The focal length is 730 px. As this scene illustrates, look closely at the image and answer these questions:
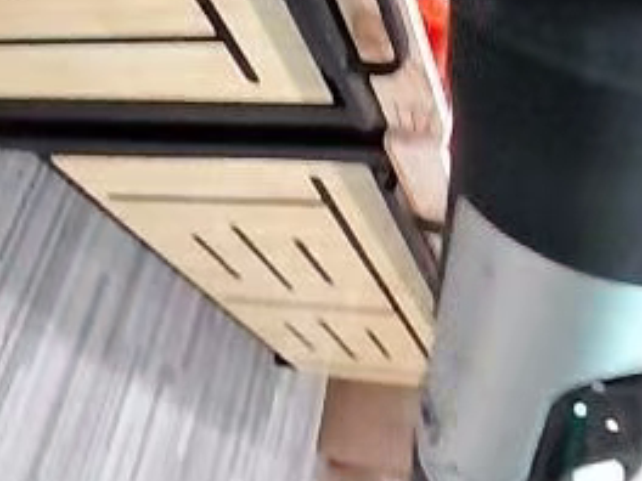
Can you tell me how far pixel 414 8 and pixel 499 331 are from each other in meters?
0.569

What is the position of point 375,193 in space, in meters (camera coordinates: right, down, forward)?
(0.067, -0.059, 0.890)

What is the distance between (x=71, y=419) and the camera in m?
1.160

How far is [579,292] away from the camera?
78 mm

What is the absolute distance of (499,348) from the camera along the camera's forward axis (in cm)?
8.9

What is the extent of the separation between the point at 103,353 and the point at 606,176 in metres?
1.213

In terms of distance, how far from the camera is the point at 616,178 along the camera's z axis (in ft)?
0.221

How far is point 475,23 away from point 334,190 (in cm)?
84.5

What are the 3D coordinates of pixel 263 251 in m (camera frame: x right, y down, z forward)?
(-0.085, 0.013, 1.130)

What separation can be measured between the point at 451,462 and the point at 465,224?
3.8cm

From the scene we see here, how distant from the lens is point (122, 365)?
4.132 ft

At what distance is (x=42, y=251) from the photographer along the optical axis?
1.073 meters

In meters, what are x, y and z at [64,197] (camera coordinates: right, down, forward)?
(-0.372, -0.066, 1.096)

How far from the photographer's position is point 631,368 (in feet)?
0.276

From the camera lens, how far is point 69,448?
1161mm

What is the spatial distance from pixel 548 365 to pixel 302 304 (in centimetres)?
125.1

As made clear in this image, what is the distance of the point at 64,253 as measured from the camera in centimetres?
110.8
